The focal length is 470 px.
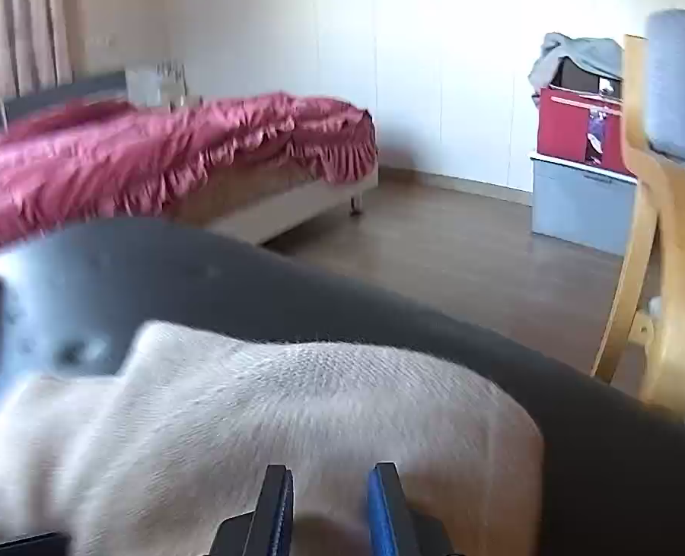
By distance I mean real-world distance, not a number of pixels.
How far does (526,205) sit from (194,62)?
8.179 ft

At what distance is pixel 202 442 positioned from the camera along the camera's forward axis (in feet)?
0.49

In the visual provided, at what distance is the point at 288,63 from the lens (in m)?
2.73

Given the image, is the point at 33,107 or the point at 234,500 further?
the point at 33,107

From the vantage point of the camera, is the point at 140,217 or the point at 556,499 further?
the point at 140,217

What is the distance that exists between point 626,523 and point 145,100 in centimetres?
349.9

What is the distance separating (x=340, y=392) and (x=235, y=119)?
141.2 cm

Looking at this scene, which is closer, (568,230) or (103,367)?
(103,367)

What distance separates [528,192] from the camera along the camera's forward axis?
2.22 meters

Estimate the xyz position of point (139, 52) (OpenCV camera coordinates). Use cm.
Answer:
(-144.6, -174.3, 298.1)

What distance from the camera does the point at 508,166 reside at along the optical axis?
225.4cm

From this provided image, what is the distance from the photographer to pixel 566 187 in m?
1.75

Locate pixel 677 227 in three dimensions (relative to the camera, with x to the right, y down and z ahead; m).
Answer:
(0.239, -0.048, 0.276)

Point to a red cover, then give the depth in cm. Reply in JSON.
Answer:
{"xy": [150, 157], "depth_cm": 110.4}

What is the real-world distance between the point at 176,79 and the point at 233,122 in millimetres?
2259

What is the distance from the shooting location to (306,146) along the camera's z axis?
1.57 m

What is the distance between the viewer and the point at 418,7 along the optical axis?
215.4 centimetres

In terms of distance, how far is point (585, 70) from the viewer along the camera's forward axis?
1492 mm
